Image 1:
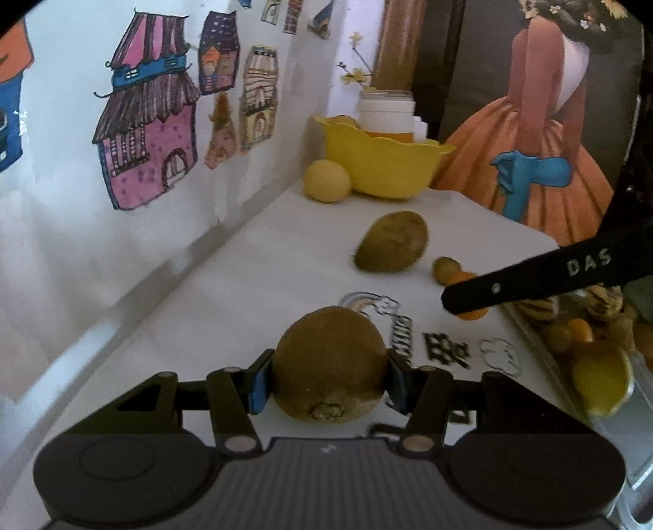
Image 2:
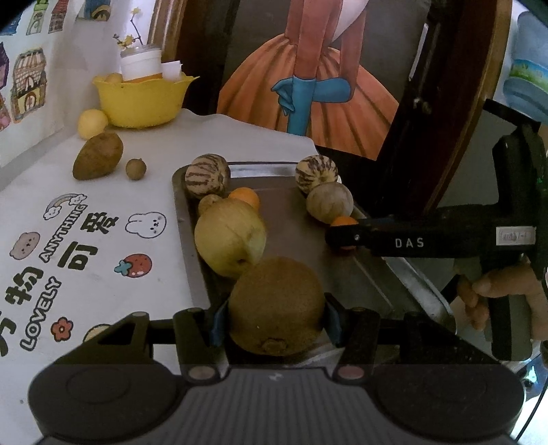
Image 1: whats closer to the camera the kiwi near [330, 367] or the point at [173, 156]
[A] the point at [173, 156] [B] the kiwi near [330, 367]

B

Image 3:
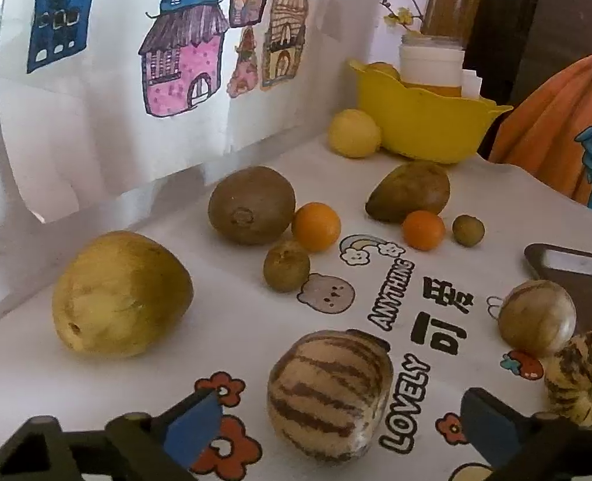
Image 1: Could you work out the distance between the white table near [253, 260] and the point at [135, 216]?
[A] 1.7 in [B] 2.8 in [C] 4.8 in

C

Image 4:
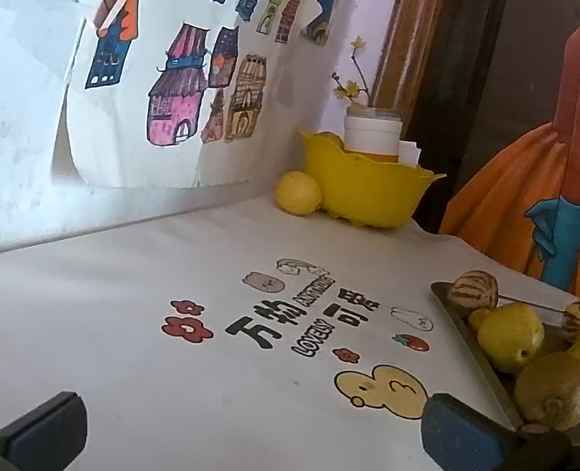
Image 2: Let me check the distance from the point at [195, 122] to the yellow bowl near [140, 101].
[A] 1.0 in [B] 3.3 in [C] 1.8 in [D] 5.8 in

D

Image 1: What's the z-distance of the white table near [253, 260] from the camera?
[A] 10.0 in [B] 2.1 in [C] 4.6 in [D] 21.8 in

A

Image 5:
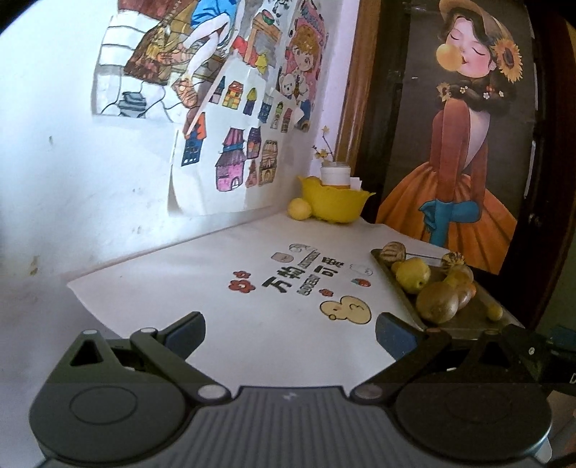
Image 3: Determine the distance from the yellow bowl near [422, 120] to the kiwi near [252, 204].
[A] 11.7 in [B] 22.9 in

A

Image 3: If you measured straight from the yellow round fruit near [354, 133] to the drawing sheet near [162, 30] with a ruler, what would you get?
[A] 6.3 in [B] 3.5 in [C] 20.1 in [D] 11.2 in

D

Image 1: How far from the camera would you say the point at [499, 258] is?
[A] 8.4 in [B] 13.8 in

B

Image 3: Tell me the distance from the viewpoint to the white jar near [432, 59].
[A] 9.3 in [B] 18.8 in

B

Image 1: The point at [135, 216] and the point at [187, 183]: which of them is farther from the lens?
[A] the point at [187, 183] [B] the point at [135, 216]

A

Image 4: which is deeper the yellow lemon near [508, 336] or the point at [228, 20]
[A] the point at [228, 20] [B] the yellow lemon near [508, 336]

A

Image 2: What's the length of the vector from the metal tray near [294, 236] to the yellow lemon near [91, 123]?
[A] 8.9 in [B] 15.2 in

B

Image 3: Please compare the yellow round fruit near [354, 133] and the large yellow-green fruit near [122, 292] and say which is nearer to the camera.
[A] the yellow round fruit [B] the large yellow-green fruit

B

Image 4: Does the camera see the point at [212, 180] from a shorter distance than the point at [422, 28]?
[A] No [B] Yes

B

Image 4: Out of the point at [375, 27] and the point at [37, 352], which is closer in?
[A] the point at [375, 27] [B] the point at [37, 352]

B

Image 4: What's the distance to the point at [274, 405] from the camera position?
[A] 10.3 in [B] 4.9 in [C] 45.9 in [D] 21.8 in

A

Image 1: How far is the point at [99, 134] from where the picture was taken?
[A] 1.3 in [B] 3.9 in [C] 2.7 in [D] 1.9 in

B

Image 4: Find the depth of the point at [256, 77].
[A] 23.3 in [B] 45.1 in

A

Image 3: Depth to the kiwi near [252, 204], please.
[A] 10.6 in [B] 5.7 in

A

